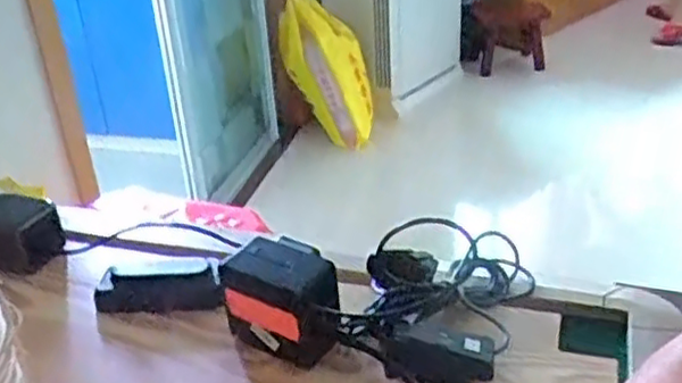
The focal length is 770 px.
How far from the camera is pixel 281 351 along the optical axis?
0.566 m

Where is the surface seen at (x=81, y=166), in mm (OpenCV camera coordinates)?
(-518, -50, 1531)

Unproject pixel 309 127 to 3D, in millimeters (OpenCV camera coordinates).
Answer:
(-119, -242, 2922)

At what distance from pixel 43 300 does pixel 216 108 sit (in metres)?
1.883

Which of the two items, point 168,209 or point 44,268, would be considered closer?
point 44,268

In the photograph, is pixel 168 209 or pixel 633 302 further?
pixel 168 209

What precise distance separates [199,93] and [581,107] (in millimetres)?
1396

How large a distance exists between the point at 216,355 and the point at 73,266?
0.197 meters

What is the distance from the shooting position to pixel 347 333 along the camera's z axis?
0.544m

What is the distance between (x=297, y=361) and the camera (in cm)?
56.1

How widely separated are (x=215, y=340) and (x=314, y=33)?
7.436 ft

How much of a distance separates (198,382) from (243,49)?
2.120 meters

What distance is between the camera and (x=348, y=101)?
2772 mm

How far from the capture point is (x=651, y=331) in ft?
1.916

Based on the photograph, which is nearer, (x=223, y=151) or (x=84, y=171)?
(x=84, y=171)

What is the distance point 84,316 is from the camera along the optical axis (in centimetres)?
63.1

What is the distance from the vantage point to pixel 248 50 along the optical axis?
8.492 ft

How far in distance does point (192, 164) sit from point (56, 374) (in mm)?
1655

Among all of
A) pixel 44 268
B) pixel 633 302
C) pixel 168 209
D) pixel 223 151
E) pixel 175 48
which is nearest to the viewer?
pixel 633 302

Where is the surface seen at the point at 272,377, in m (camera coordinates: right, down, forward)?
(-0.050, 0.134, 0.554)

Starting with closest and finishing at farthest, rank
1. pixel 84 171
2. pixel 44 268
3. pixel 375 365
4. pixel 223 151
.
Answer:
pixel 375 365
pixel 44 268
pixel 84 171
pixel 223 151

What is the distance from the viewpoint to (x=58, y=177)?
154.2 centimetres

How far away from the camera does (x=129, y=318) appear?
62.5 cm
